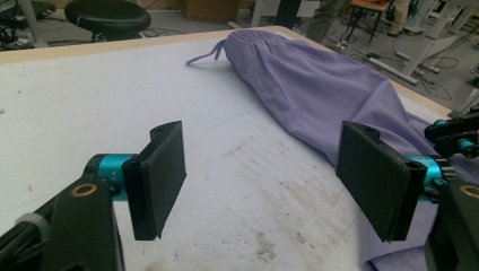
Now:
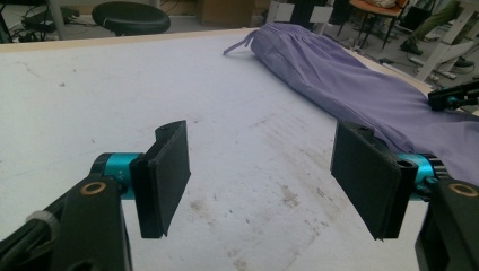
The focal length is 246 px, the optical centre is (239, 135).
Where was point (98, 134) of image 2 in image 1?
[39, 178]
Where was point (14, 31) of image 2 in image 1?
out of view
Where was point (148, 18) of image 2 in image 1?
[126, 16]
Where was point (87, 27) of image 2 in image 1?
[64, 23]
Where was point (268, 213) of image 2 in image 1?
out of view
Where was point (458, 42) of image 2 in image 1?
[442, 37]
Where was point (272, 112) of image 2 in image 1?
[250, 134]
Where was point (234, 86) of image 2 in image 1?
[208, 103]
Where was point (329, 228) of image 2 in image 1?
out of view
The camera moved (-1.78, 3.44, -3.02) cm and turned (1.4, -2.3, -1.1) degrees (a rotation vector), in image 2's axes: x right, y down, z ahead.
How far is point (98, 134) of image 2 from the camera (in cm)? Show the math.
Same point in image 1: (39, 178)
Lens distortion: small
Corrected for the turn = (39, 178) rotated by (-1.4, 2.3, 1.1) degrees = (53, 179)
Parallax in x = 53 - 98 = -45 px
Pixels from centre = 53 - 239 = -186 px
Depth = (focal length * move right - pixels from centre * move ahead) / parallax = (246 * (-1.78) - (-186) * (-3.02)) / (-45) = (-437.88 - 561.72) / (-45) = -999.6 / (-45) = 22.2 cm
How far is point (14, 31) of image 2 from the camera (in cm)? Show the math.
Same point in image 1: out of view, so can't triangulate
Depth by eye ≈ 157.3 cm
